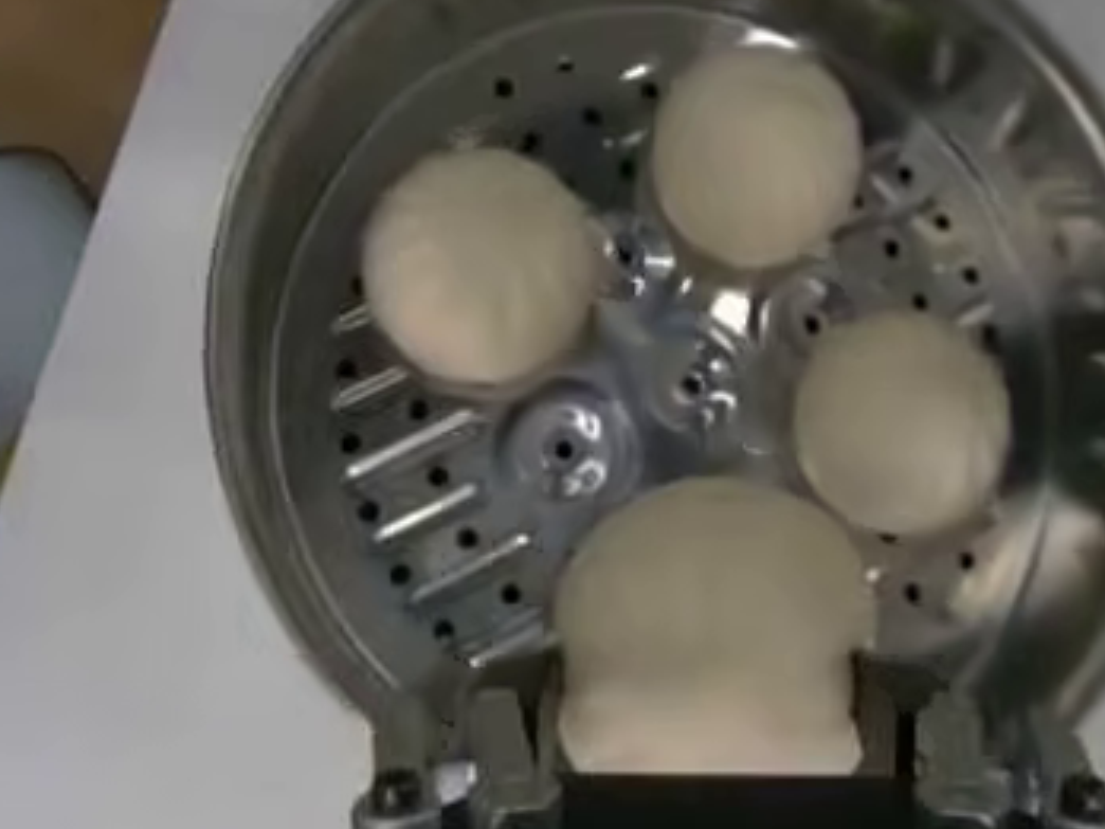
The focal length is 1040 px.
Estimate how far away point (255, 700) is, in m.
0.456
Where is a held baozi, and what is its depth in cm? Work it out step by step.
Position in the image: (709, 620)
Opposite edges: (557, 625), (871, 625)
Apparent size = 871 − 557 = 314 px
Actual size ≈ 7.2 cm
Distance = focal length × actual size ÷ apparent size = 1040 × 7.2 ÷ 314 = 23.8 cm
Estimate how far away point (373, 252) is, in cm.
32.5
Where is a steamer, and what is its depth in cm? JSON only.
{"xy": [268, 319], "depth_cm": 31.1}
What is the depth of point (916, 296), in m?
0.382
